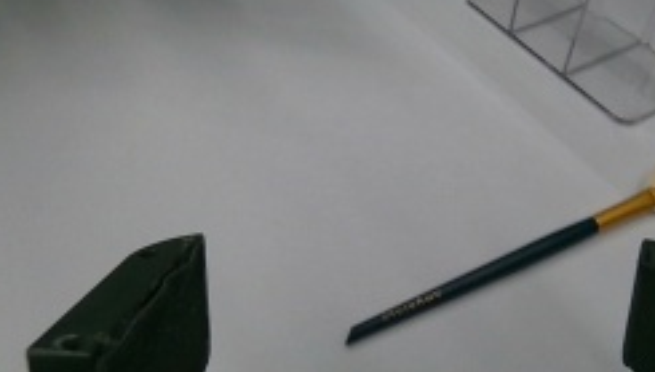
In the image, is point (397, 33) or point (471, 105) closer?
point (471, 105)

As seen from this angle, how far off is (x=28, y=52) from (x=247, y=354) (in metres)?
0.223

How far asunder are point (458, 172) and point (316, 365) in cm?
10.6

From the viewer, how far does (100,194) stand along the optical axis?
0.845 ft

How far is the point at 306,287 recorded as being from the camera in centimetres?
21.9

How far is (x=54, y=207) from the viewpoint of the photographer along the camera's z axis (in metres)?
0.254

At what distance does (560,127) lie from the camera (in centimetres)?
26.7

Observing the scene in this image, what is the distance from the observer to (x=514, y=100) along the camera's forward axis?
0.924ft

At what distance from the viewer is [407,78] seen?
0.296 m

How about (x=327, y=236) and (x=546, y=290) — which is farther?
(x=327, y=236)

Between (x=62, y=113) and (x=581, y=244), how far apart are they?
24.6 cm

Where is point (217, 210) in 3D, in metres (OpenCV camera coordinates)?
(-0.046, 0.010, 0.247)

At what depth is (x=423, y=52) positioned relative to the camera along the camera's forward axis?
30.9 centimetres

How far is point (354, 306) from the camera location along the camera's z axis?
0.212 metres

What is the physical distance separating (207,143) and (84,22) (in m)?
0.128

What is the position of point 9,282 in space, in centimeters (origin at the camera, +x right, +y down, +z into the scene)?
(-12.3, 3.8, 23.0)

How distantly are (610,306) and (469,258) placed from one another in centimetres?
5.4

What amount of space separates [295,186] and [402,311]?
7.7 cm

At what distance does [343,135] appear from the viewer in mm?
272

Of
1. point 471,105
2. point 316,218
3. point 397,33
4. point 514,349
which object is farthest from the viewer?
point 397,33

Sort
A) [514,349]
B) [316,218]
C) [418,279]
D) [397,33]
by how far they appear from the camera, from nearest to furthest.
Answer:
[514,349] < [418,279] < [316,218] < [397,33]

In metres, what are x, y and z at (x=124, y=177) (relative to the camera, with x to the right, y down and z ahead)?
(-0.089, -0.003, 0.262)
